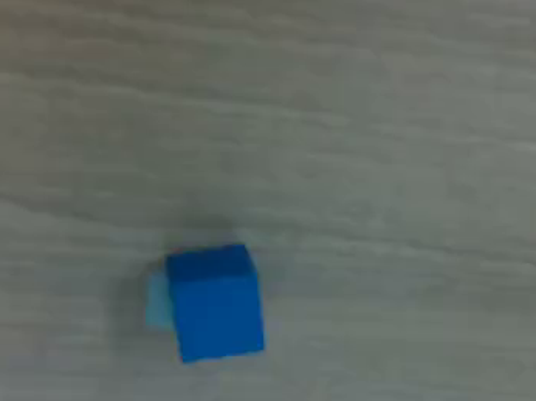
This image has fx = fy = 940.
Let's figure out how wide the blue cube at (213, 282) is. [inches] roughly 1.0 in
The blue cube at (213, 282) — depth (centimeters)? Roughly 26.8 cm from the viewpoint.
